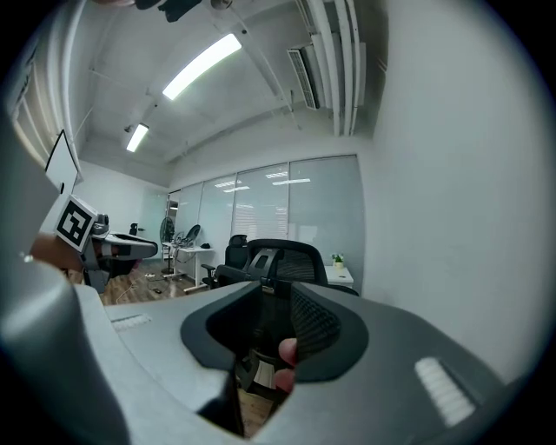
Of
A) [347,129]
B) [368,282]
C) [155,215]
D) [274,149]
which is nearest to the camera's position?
[368,282]

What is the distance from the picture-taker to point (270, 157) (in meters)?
2.21

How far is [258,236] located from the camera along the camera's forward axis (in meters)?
2.11

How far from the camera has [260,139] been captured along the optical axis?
7.761ft

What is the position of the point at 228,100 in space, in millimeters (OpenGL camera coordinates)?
(-851, 2130, -1792)

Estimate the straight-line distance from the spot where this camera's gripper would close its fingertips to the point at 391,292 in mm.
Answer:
1776

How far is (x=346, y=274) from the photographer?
118.9cm

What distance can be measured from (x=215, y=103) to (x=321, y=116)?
1.95 meters

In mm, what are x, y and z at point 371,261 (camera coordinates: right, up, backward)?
(1207, -528, -1428)

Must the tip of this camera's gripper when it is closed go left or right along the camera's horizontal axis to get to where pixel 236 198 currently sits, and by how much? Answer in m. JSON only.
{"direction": "left", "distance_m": 0.739}

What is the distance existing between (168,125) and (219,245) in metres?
3.00

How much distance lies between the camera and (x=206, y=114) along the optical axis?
80.01 inches

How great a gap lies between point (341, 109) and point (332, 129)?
462 mm

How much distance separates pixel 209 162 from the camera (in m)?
2.87

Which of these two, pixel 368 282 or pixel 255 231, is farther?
pixel 255 231

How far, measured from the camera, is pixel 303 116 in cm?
206.6

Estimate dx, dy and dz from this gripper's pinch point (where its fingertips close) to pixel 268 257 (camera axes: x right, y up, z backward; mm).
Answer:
(-16, -59, -275)

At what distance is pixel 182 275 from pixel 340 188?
377.7 cm

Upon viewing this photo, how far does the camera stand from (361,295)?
1.42m

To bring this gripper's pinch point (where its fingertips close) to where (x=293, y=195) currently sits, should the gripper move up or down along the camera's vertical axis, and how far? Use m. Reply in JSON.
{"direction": "up", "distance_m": 0.416}

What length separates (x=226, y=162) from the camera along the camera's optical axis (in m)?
2.63

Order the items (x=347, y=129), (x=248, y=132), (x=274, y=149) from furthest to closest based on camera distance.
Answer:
1. (x=248, y=132)
2. (x=274, y=149)
3. (x=347, y=129)

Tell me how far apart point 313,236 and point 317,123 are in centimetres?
192.8

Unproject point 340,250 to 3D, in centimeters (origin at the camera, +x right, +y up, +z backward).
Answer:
(85.2, -41.1, -162.0)

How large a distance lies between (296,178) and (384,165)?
1244 mm

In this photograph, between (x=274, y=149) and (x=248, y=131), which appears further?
(x=248, y=131)

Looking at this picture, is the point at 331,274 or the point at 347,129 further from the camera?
the point at 347,129
